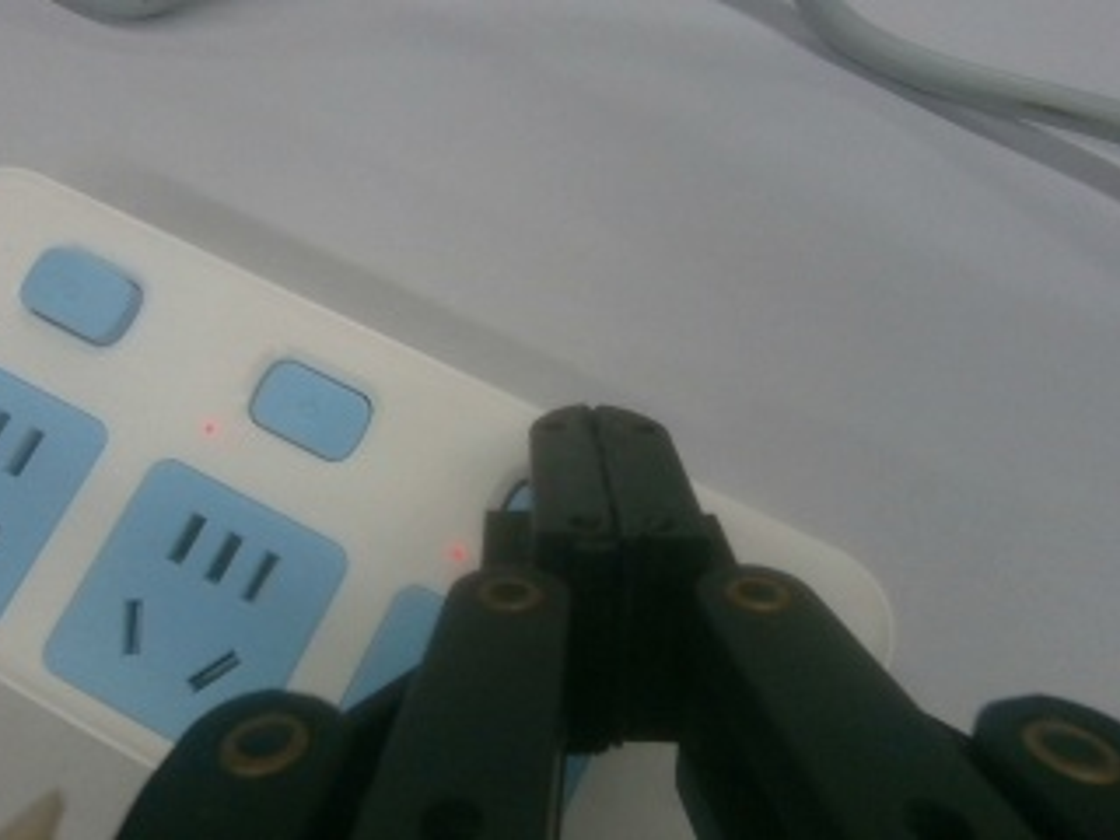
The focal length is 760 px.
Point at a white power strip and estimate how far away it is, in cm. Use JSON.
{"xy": [131, 463], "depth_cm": 11.4}
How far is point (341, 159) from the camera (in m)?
0.16
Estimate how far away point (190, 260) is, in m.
0.12
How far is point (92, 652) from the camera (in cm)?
10.8
